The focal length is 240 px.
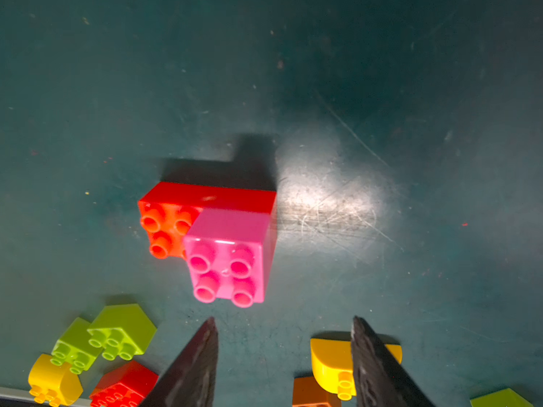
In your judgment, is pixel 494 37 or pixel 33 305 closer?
pixel 494 37

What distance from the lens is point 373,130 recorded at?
105 millimetres

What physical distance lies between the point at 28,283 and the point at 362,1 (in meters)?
0.292

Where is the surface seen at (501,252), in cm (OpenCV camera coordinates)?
(11.9, 2.4, 12.5)

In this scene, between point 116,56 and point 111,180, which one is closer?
point 116,56

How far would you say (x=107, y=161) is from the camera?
134 mm

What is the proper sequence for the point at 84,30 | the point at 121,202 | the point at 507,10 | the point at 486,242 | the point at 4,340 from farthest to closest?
the point at 4,340, the point at 121,202, the point at 486,242, the point at 84,30, the point at 507,10

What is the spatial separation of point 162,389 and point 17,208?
174 mm

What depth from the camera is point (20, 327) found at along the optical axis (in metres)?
0.246

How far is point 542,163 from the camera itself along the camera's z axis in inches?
3.98

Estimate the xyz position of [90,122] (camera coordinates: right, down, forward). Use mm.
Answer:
(-91, -38, 123)

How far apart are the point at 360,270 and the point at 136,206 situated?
0.452 feet

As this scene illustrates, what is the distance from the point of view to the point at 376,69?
0.093 metres

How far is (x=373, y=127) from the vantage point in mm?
104

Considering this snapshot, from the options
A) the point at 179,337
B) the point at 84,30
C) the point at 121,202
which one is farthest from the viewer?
the point at 179,337

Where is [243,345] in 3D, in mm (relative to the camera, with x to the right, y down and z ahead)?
(-22, 109, 205)

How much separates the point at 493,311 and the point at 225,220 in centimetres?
16.7

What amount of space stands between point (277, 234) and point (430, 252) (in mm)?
84

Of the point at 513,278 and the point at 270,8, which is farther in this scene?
the point at 513,278

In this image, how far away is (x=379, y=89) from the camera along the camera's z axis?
0.096 meters

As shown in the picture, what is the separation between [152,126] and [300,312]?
0.469 ft

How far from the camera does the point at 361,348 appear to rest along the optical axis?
0.086m

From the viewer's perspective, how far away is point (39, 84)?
0.385ft
